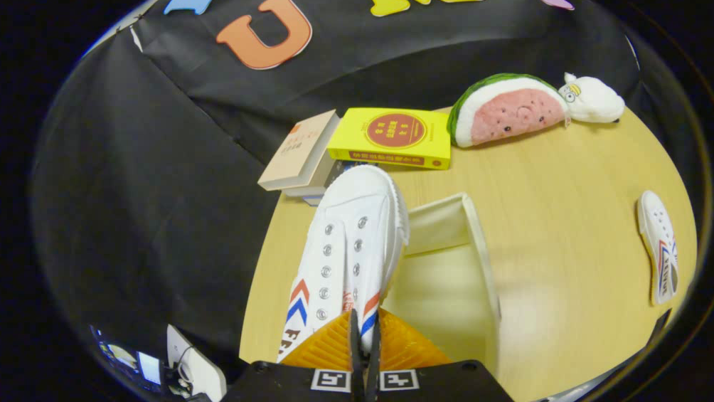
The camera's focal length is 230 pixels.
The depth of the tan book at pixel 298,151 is 55.3 cm.
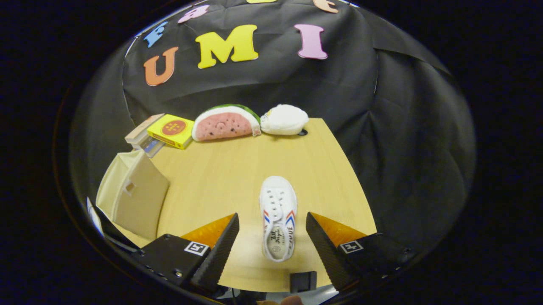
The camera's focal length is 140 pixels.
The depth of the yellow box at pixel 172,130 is 51.1 cm.
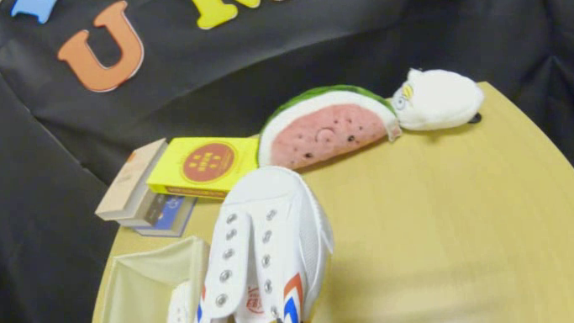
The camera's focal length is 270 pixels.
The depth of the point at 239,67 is 72.4 cm.
